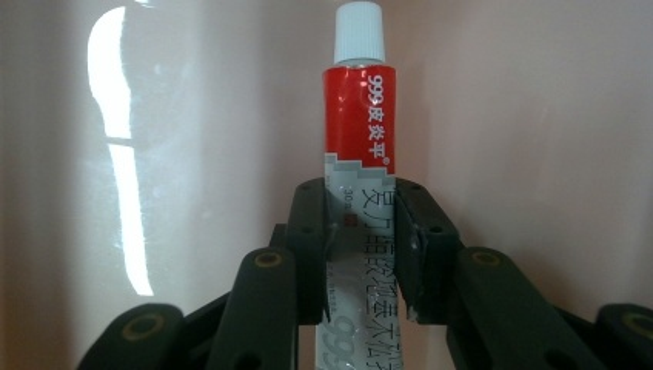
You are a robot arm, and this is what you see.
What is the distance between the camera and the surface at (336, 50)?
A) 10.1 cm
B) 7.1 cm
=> A
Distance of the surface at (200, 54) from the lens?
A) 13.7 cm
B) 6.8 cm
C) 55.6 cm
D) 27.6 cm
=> A
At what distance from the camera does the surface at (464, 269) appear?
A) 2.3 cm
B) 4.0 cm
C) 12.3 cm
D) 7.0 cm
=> D
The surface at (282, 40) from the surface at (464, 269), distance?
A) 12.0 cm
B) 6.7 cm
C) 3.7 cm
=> A
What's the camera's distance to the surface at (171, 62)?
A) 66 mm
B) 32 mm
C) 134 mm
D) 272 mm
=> C
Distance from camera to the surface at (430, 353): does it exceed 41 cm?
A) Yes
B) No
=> B
